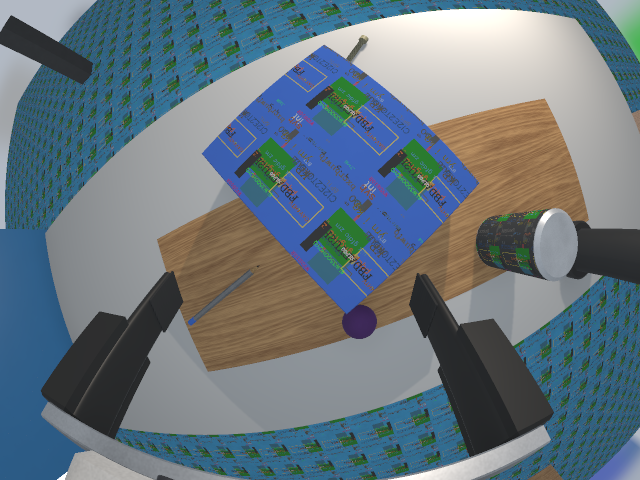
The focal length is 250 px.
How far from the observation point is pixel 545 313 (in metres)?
0.263

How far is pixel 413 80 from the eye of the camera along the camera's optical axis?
0.919 ft

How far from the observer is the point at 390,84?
0.284 metres

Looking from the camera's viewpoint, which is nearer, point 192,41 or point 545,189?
point 545,189

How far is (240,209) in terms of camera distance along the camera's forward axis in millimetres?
309

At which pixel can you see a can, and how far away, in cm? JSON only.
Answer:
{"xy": [529, 243], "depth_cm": 16.6}

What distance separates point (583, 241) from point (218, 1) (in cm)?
224.0

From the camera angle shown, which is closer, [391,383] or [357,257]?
[357,257]

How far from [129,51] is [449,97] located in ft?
7.868

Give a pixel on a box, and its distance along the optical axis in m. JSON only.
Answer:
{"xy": [340, 174], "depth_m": 0.219}

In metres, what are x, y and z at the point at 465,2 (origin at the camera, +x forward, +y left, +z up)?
(0.951, -0.975, 1.592)

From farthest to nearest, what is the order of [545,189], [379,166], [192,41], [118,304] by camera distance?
1. [192,41]
2. [118,304]
3. [545,189]
4. [379,166]

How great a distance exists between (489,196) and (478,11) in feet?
1.200

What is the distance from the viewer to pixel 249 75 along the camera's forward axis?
30.5 cm

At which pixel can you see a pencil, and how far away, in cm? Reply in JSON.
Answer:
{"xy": [223, 295], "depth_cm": 30.6}

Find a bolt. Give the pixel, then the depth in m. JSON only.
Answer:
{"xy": [357, 47], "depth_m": 0.278}

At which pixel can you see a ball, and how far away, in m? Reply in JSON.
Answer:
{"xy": [359, 322], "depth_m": 0.256}

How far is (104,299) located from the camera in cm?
34.6

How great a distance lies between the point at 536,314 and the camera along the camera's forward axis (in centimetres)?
26.5

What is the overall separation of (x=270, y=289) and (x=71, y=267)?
19.06 inches

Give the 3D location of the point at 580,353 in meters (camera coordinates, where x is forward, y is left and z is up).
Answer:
(0.913, -1.737, -0.757)

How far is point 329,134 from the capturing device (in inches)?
8.62
